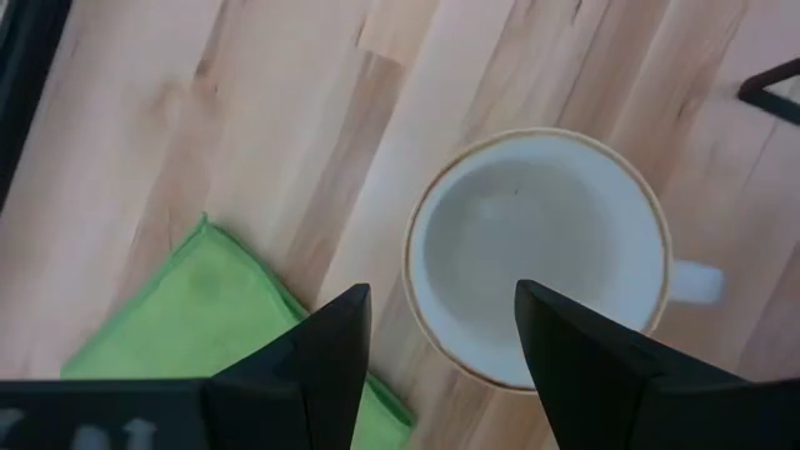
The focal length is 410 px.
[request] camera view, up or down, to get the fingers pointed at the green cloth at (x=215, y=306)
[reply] Down.
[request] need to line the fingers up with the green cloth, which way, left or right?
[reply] Left.
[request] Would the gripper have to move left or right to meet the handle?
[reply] Right.
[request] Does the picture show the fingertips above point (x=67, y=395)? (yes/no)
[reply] Yes.
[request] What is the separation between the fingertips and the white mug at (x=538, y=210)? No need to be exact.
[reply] 17 cm.
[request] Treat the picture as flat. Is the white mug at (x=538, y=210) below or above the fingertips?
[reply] Above.
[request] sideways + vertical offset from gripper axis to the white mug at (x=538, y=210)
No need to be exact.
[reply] Right 7 cm, down 2 cm.
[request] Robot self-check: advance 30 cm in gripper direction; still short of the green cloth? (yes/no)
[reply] No.
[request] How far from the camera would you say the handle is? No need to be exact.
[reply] 25 cm.
